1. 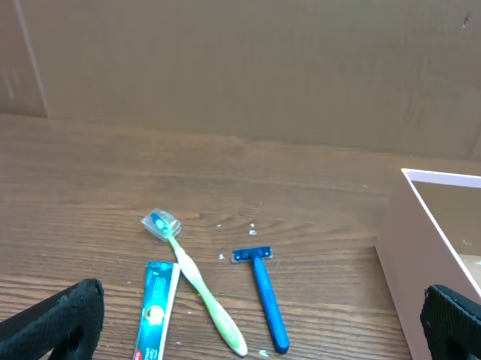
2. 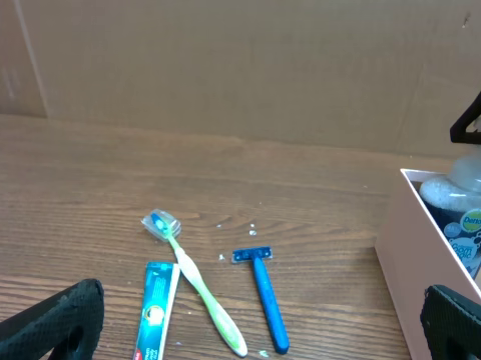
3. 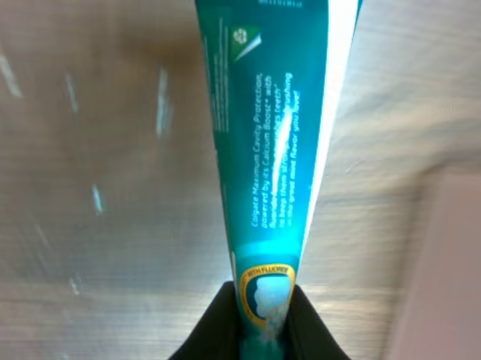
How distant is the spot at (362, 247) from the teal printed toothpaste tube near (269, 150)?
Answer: The real-world distance between the teal printed toothpaste tube near (269, 150) and the spot at (362, 247) is approximately 162 mm.
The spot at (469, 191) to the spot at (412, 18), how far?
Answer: Straight-line distance, the spot at (469, 191) to the spot at (412, 18): 110 mm.
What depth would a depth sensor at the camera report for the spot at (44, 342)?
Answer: The distance between the camera and the spot at (44, 342) comes out to 198 mm.
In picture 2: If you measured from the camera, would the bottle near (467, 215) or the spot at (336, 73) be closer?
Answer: Between the bottle near (467, 215) and the spot at (336, 73), the lens is nearest to the bottle near (467, 215).
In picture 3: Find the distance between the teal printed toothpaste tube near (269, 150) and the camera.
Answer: The estimated depth of the teal printed toothpaste tube near (269, 150) from the camera is 61 mm.
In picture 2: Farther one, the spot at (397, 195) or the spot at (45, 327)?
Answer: Between the spot at (397, 195) and the spot at (45, 327), the more distant from the lens is the spot at (397, 195).
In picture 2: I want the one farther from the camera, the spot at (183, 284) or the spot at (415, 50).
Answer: As for the spot at (183, 284) and the spot at (415, 50), the farther away is the spot at (415, 50).
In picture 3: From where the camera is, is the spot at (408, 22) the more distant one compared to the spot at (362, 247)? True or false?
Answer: false
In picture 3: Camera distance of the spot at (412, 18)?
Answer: The photo places the spot at (412, 18) at a depth of 162 mm.
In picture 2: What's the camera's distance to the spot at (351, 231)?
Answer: The distance between the camera and the spot at (351, 231) comes out to 386 mm.
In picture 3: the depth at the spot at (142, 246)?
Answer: The spot at (142, 246) appears at a camera distance of 186 mm.
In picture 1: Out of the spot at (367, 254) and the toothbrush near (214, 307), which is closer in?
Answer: Depth-wise, of the spot at (367, 254) and the toothbrush near (214, 307), the nearer is the toothbrush near (214, 307).
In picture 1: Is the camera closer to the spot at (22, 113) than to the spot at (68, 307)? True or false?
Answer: false
